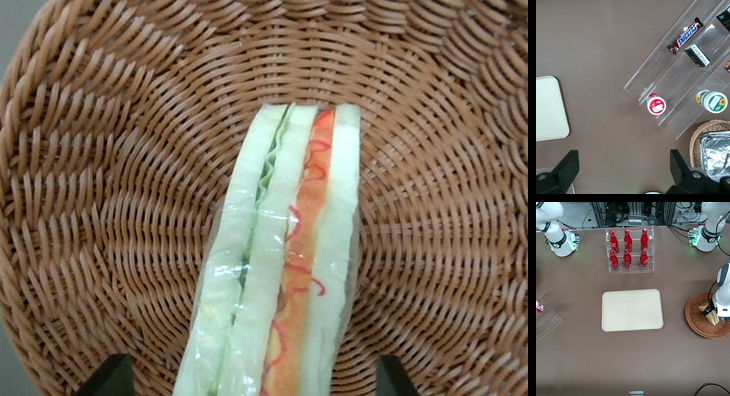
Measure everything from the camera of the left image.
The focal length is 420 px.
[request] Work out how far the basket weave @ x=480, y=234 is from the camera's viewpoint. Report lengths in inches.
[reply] 7.9 inches
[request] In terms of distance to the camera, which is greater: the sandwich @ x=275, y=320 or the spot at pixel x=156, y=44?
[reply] The spot at pixel x=156, y=44
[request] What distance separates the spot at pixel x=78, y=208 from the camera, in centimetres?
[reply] 22.8 centimetres
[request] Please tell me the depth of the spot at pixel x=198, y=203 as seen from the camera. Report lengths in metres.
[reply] 0.220 metres
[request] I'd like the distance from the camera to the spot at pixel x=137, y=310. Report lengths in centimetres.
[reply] 24.1 centimetres
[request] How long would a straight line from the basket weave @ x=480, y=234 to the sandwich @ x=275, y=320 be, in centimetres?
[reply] 12.5 centimetres
